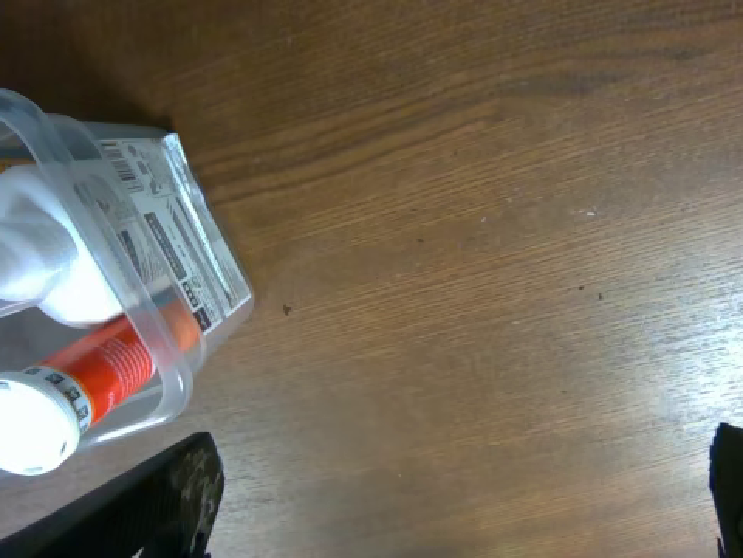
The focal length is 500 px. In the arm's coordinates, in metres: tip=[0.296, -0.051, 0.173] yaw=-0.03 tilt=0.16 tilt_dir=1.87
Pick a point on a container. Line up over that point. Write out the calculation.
Container: pixel (115, 165)
Where the gripper would land: (465, 248)
Gap right in the picture ≈ -0.141 m
Gap up in the picture ≈ 0.047 m
Picture right, in the arm's axes = (cos(yaw), sin(yaw)) = (cos(-0.03), sin(-0.03)) = (1.000, -0.030)
Picture up, in the arm's axes = (-sin(yaw), cos(yaw)) = (0.030, 1.000)
Move = gap right × picture right + gap up × picture up = -0.141 × (1.000, -0.030) + 0.047 × (0.030, 1.000) = (-0.140, 0.051) m
Goal = tip + move = (0.296, -0.051) + (-0.140, 0.051) = (0.156, 0.000) m
Length of the move = √((-0.140)² + 0.051²) = 0.149 m
Lined up before the move (within 0.02 m)? 0.149 ≥ 0.02, so no
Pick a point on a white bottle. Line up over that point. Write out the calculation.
White bottle: pixel (25, 262)
Where the gripper would land: (465, 248)
Gap right in the picture ≈ -0.143 m
Gap up in the picture ≈ 0.019 m, after correcting for the viewing angle (in raw pixels, the point is below the landing spot)
Picture right, in the arm's axes = (cos(yaw), sin(yaw)) = (cos(-0.03), sin(-0.03)) = (1.000, -0.030)
Picture up, in the arm's axes = (-sin(yaw), cos(yaw)) = (0.030, 1.000)
Move = gap right × picture right + gap up × picture up = -0.143 × (1.000, -0.030) + 0.019 × (0.030, 1.000) = (-0.142, 0.023) m
Goal = tip + move = (0.296, -0.051) + (-0.142, 0.023) = (0.154, -0.028) m
Length of the move = √((-0.142)² + 0.023²) = 0.144 m
Lined up before the move (within 0.02 m)? 0.144 ≥ 0.02, so no
